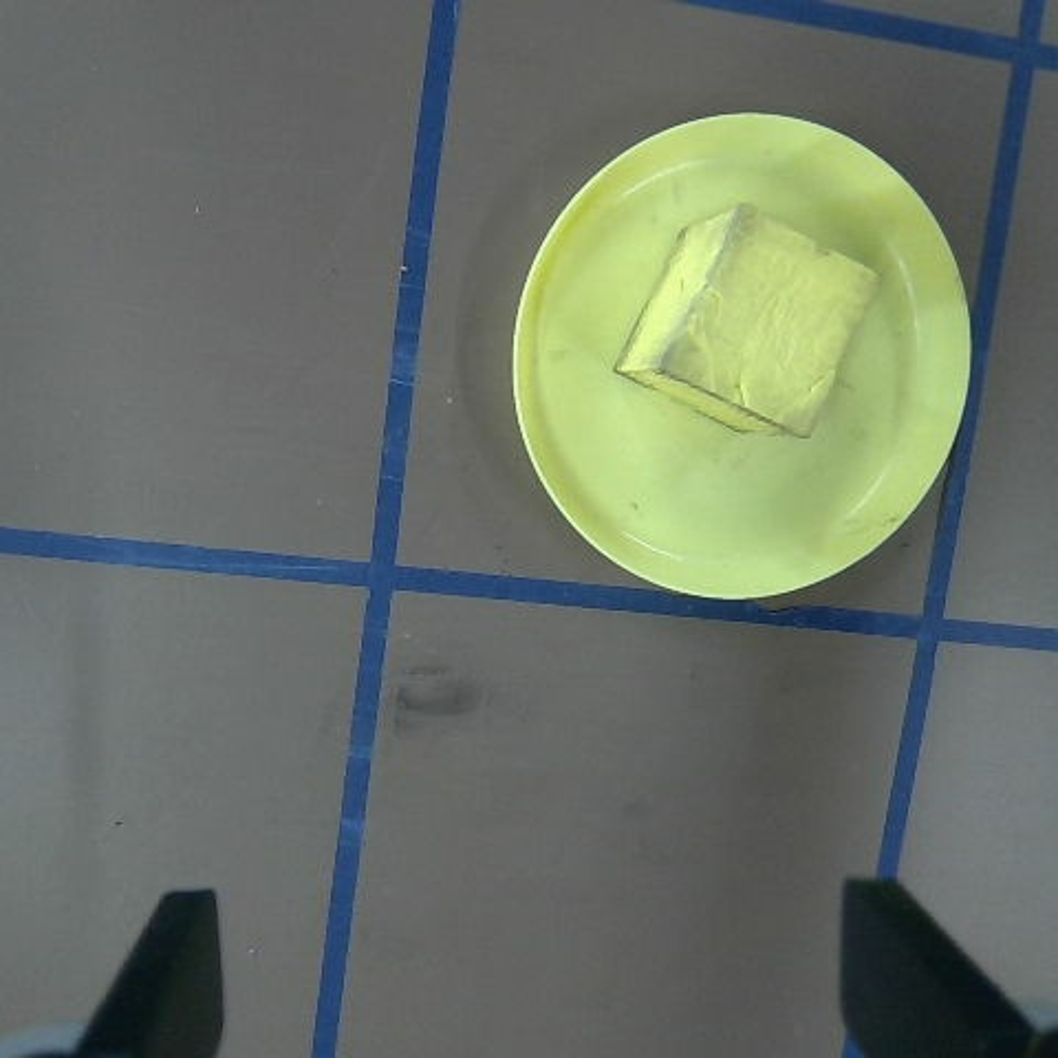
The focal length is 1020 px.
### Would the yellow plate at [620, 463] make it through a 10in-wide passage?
yes

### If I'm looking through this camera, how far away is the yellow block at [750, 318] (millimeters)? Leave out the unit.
346

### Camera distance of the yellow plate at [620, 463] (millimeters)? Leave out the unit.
406

